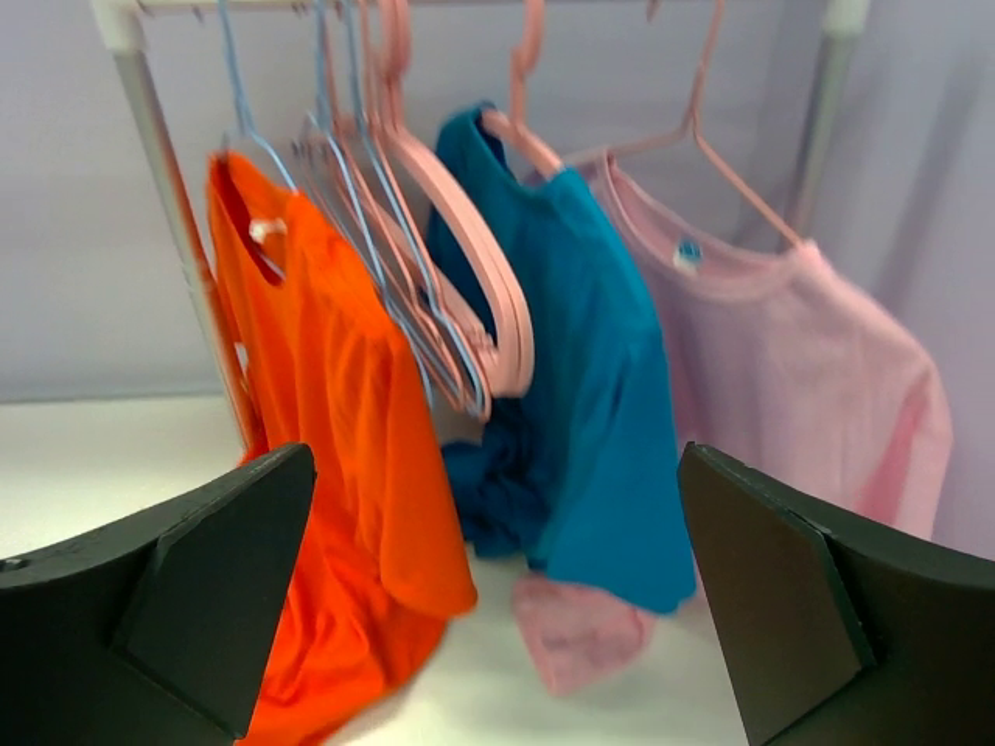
Q: Along the direction of approach, how far does the t-shirt at (381, 574) lie ahead of the tips? Round it.
A: about 9 cm
Q: Does the t-shirt at (381, 574) lie on the left-hand or right-hand side of the gripper?
A: left
